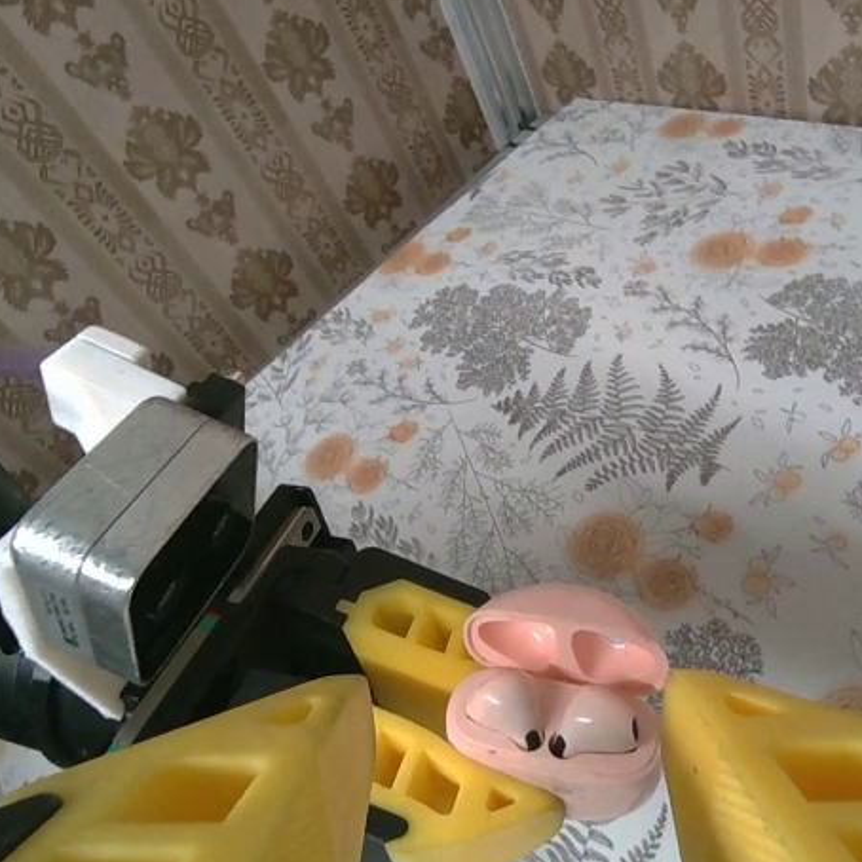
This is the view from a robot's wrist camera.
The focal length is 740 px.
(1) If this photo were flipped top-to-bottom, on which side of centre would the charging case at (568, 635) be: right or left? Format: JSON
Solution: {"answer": "right"}
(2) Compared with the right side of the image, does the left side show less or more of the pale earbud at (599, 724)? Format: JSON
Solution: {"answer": "less"}
